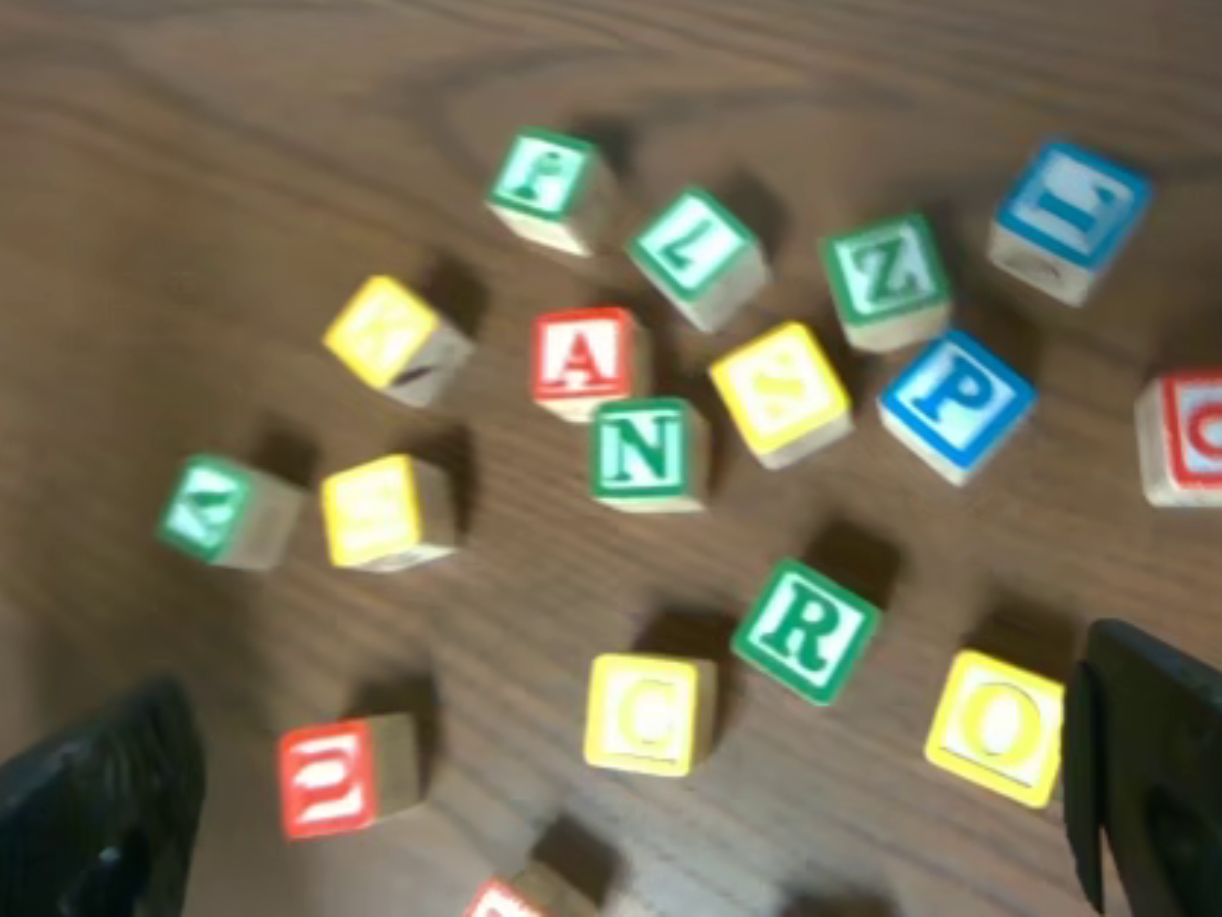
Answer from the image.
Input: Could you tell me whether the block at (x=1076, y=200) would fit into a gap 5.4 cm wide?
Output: Yes.
